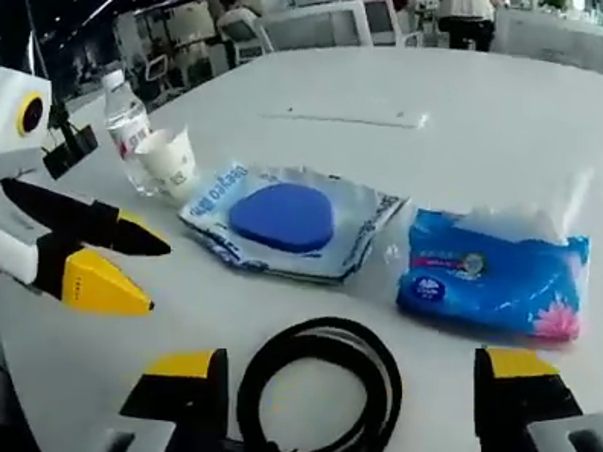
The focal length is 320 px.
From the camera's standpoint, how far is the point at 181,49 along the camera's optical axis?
4088 mm

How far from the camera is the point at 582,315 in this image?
16.4 cm

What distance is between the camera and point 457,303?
0.18 metres

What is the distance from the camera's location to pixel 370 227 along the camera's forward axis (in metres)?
0.27

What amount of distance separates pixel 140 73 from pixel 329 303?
5.30m

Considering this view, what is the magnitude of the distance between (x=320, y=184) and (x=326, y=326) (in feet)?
0.52

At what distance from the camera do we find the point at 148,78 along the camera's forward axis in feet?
13.33

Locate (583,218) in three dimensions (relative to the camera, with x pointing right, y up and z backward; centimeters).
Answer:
(27.4, 0.3, -22.6)

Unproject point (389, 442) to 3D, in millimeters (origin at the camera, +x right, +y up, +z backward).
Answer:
(46, -127, -152)

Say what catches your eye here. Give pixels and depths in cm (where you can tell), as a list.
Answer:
- black cable coil (320, 404)
- wipes pack (293, 218): 30.5 cm

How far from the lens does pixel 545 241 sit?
156 mm

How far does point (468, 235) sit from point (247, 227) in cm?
20.0

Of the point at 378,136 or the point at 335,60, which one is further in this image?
the point at 335,60

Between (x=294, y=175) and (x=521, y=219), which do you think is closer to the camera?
(x=521, y=219)

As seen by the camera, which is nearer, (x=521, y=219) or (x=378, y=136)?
(x=521, y=219)

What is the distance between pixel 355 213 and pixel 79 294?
232 mm

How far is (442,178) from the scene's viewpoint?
32.1 centimetres

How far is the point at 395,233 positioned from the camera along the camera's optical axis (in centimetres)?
27.7
